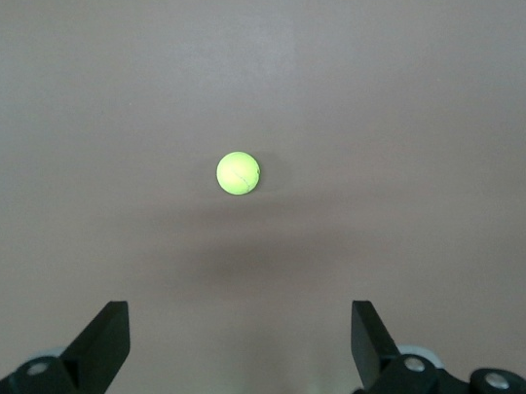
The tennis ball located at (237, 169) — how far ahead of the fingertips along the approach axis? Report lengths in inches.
15.5 in
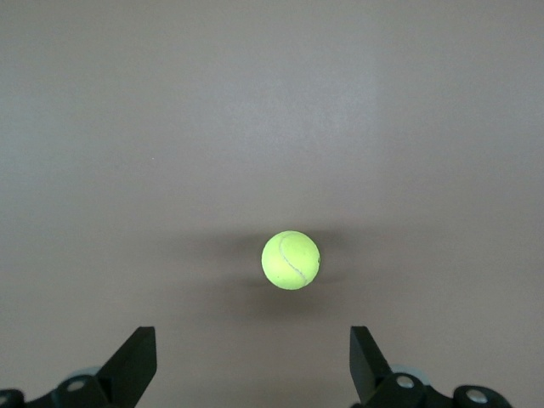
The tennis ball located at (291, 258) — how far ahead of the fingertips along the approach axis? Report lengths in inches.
7.2 in
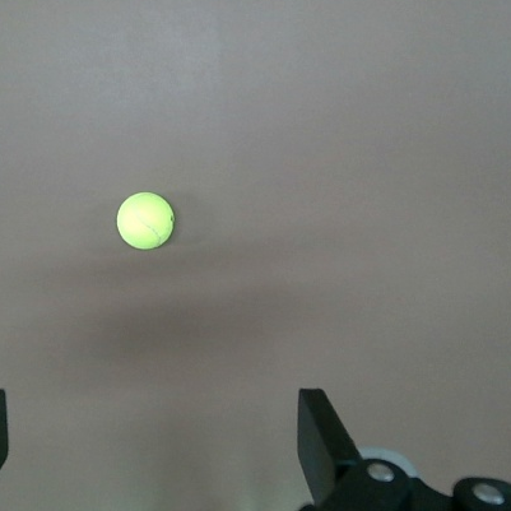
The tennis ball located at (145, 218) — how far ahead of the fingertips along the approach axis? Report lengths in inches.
15.2 in
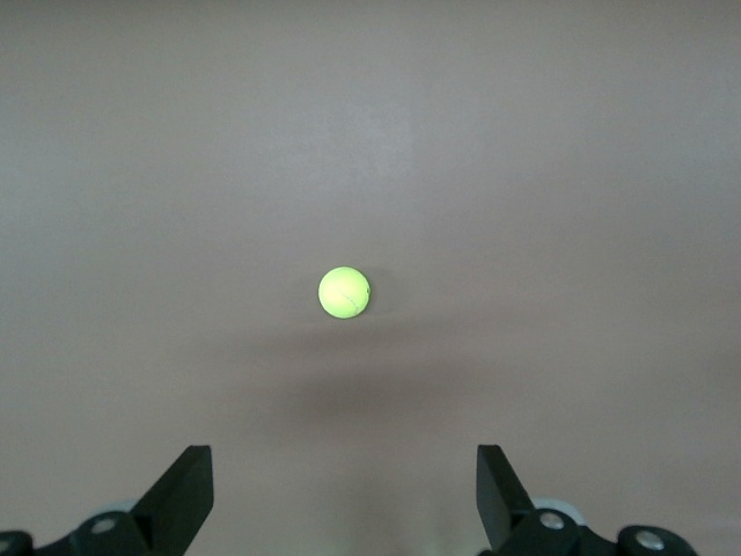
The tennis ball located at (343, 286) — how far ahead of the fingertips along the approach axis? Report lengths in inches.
15.5 in
